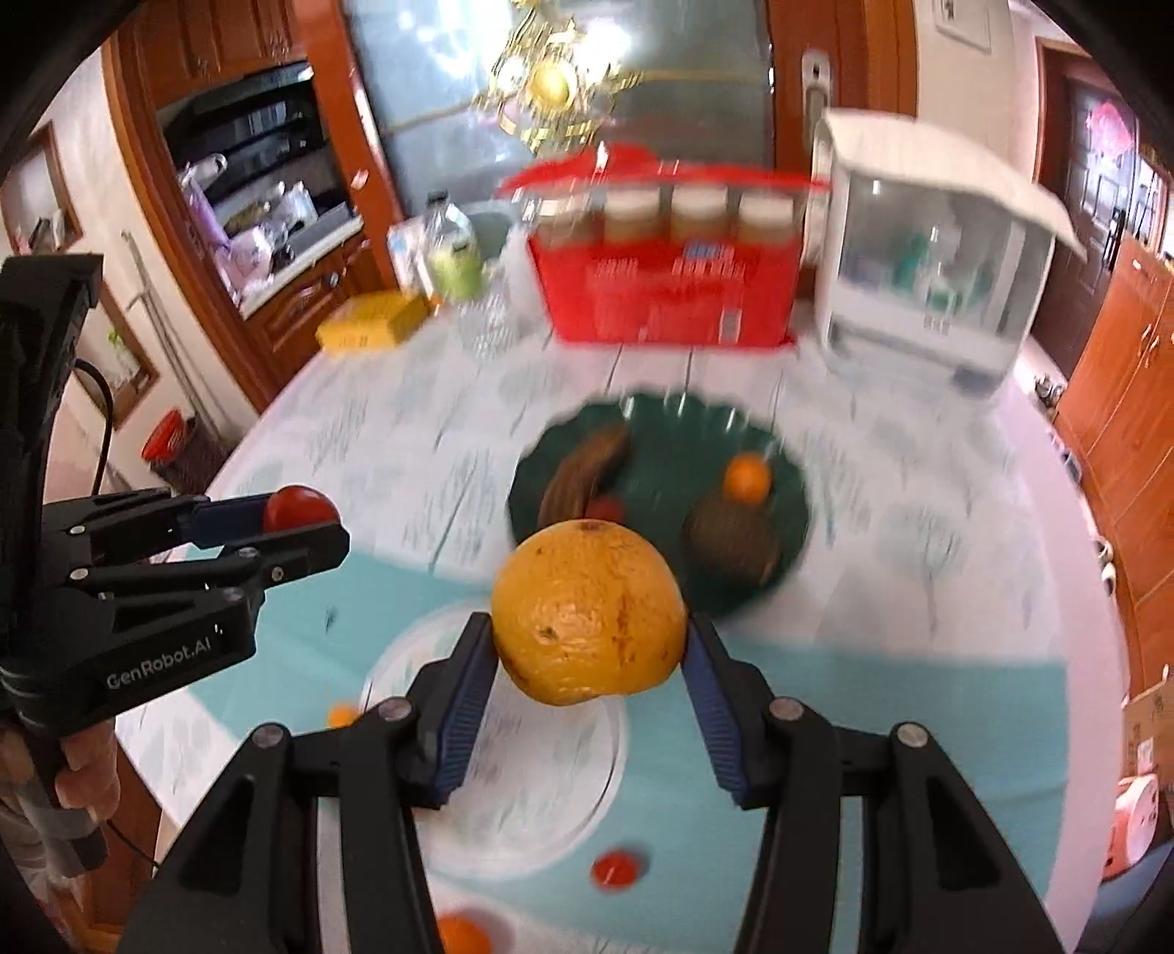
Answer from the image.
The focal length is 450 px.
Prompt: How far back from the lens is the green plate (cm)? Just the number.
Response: 39.4

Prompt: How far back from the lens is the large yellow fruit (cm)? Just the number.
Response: 10.2

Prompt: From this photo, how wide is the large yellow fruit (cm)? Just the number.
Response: 4.9

